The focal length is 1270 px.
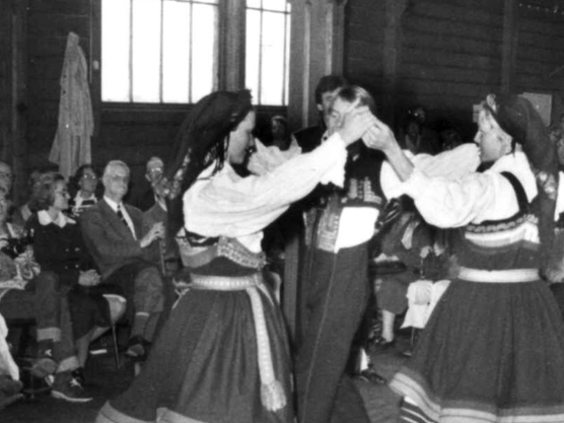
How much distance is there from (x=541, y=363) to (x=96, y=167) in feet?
25.5

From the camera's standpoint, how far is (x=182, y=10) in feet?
41.1

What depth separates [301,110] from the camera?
757cm

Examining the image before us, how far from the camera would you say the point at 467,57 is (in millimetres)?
17121

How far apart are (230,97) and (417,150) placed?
343 inches

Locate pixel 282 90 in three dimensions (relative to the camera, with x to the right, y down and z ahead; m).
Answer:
(0.01, -1.31, 14.02)

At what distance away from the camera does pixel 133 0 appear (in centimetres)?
1209

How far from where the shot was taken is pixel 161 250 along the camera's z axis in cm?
795

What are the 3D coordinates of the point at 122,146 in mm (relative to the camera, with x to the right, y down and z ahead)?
(-1480, -599, 11874)

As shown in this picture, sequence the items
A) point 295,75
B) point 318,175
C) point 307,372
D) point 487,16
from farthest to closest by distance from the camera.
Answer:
point 487,16 → point 295,75 → point 307,372 → point 318,175

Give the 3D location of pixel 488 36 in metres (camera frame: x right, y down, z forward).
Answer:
(2.81, -2.38, 17.57)

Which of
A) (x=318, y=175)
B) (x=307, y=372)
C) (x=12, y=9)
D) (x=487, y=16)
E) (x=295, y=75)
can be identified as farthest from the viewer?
(x=487, y=16)

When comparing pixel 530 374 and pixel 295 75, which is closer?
pixel 530 374

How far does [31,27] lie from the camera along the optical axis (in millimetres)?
11067

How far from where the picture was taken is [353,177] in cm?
493

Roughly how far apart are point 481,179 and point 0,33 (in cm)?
750

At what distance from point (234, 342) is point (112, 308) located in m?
3.95

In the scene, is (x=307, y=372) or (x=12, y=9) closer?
(x=307, y=372)

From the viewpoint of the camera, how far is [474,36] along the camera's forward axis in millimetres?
17266

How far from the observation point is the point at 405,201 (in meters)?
6.44

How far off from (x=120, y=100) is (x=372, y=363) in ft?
15.5

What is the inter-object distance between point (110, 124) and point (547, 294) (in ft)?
26.1

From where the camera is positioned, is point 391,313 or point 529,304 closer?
point 529,304
